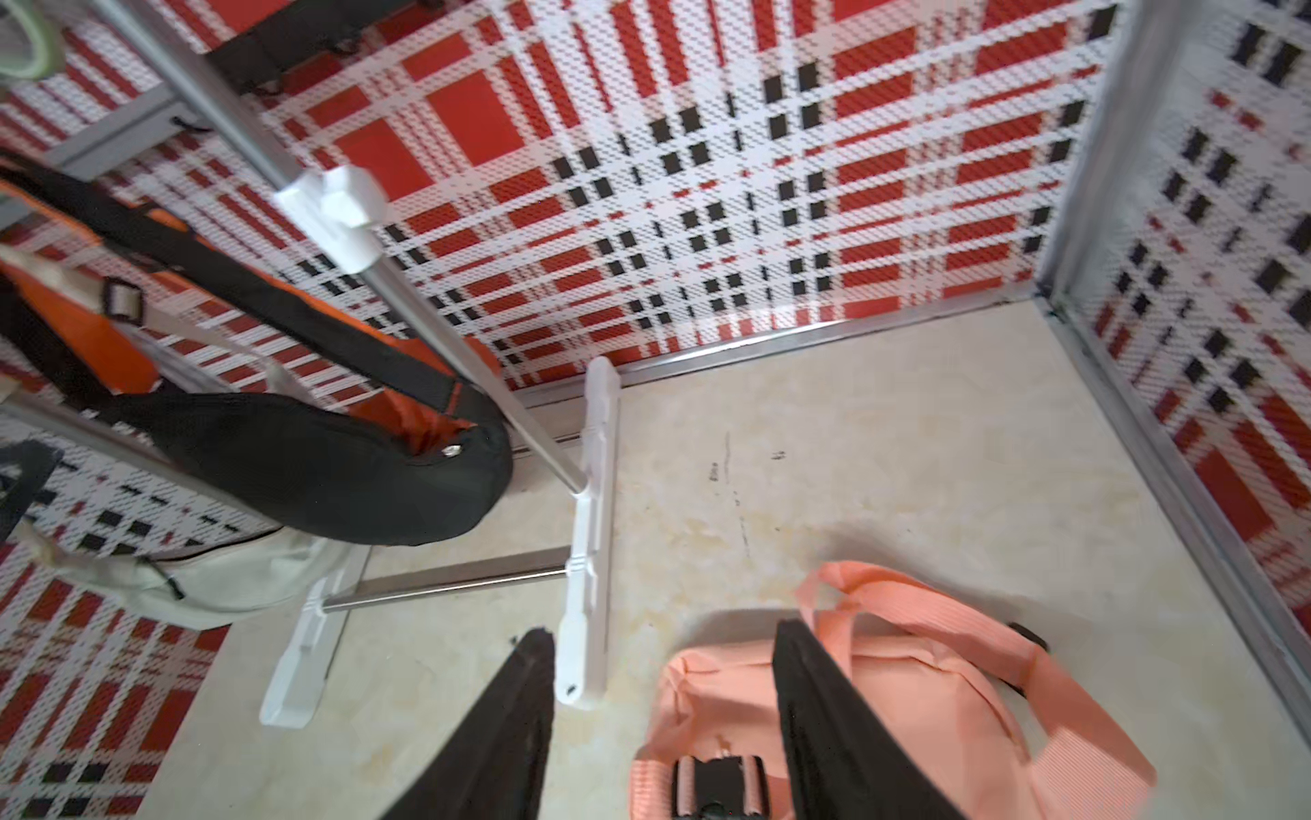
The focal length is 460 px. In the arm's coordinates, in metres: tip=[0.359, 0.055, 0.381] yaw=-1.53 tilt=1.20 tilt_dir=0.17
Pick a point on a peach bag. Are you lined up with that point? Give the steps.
Peach bag: pixel (917, 676)
Where the gripper would land if lowered vertically: (817, 789)
Error right in the image ≈ 0.090 m
Error up in the image ≈ 0.061 m
Image right, in the arm's axes = (cos(yaw), sin(yaw)) = (cos(-1.53), sin(-1.53)) = (0.041, -0.999)
Image up, in the arm's axes = (-sin(yaw), cos(yaw)) = (0.999, 0.041)
Move = error right * image right + error up * image up = 0.090 * (0.041, -0.999) + 0.061 * (0.999, 0.041) = (0.065, -0.087) m
New position = tip + move = (0.359, 0.055) + (0.065, -0.087) = (0.424, -0.032) m
Length of the move = sqrt(0.065^2 + (-0.087)^2) = 0.109 m
Lined up (within 0.02 m)? 0.109 >= 0.02, so no
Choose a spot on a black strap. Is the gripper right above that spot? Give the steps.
Black strap: pixel (130, 231)
Where the gripper would land if lowered vertically: (817, 789)
Error right in the image ≈ -0.297 m
Error up in the image ≈ 0.212 m
Image right, in the arm's axes = (cos(yaw), sin(yaw)) = (cos(-1.53), sin(-1.53)) = (0.041, -0.999)
Image up, in the arm's axes = (-sin(yaw), cos(yaw)) = (0.999, 0.041)
Move = error right * image right + error up * image up = -0.297 * (0.041, -0.999) + 0.212 * (0.999, 0.041) = (0.200, 0.305) m
New position = tip + move = (0.359, 0.055) + (0.200, 0.305) = (0.559, 0.360) m
Length of the move = sqrt(0.200^2 + 0.305^2) = 0.365 m
Lined up (within 0.02 m)? 0.365 >= 0.02, so no
